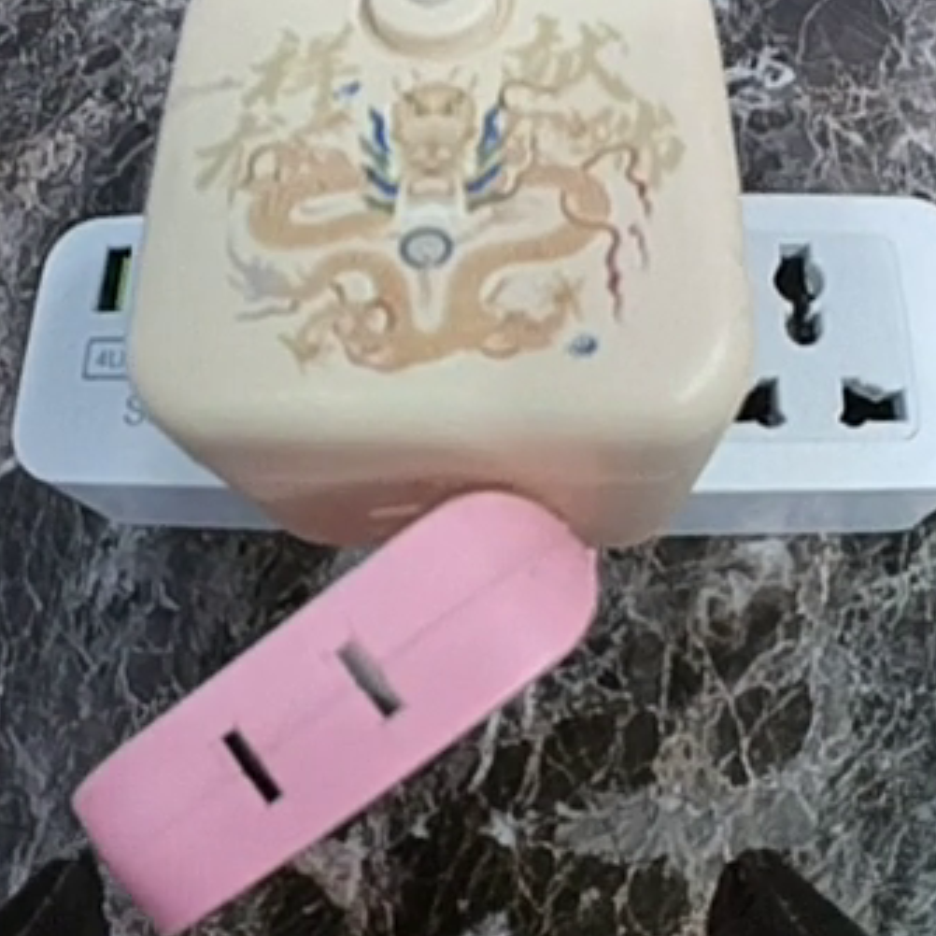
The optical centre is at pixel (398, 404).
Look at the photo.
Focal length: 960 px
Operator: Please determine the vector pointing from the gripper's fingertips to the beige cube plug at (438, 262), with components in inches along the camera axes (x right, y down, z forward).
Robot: 0.0, -2.6, -0.5
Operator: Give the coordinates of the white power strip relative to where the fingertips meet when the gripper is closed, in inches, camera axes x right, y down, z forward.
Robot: 2.6, -2.0, 1.5
